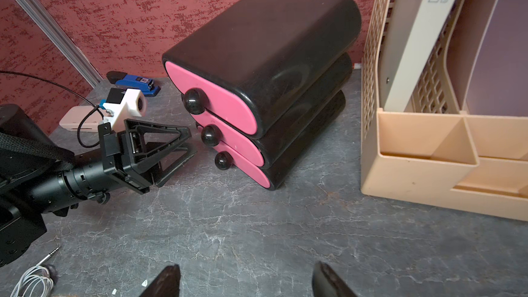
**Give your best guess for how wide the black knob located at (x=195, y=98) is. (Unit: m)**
approximately 0.028 m

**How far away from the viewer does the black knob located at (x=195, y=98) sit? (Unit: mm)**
approximately 241 mm

